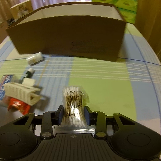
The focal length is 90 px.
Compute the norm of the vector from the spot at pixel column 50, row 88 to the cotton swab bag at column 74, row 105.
0.093 metres
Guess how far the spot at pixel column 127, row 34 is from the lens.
0.330 metres
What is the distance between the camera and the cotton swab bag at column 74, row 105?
0.131 metres
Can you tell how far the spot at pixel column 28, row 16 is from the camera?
0.270 metres
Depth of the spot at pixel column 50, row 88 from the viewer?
0.202 metres
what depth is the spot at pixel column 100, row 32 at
0.178 metres
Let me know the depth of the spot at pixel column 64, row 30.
0.189 metres
